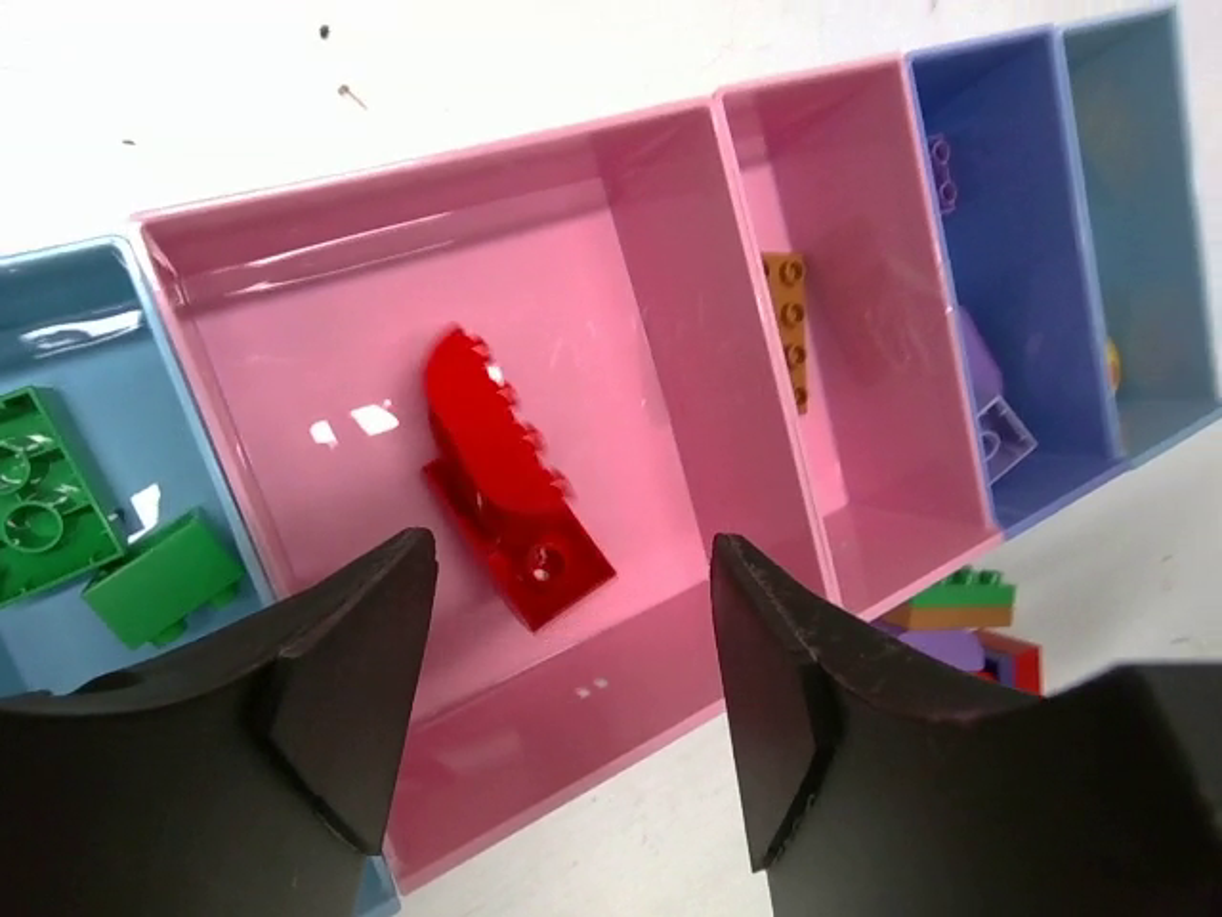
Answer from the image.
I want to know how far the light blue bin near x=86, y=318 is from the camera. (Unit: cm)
20.5 centimetres.
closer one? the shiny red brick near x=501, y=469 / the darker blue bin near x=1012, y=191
The shiny red brick.
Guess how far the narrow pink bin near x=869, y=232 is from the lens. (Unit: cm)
26.6 centimetres.
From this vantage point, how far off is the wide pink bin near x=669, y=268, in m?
0.251 metres.
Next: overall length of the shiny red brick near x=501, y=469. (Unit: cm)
9.3 centimetres.
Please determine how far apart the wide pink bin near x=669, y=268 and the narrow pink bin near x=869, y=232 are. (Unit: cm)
7.7 centimetres.
